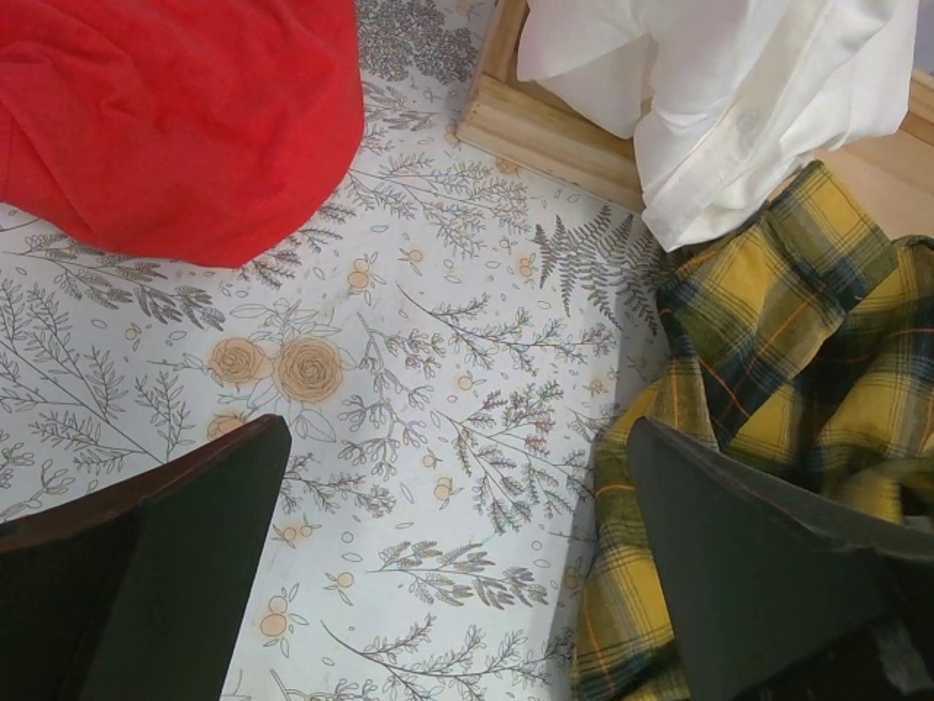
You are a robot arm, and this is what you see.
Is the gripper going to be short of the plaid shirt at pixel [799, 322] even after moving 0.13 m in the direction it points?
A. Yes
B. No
A
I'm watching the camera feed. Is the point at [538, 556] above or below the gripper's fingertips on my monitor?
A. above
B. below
B
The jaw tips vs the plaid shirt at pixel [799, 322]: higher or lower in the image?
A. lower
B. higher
A
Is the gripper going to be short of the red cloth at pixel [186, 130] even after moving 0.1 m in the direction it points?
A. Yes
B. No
A
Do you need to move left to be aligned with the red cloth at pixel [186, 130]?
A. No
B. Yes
B
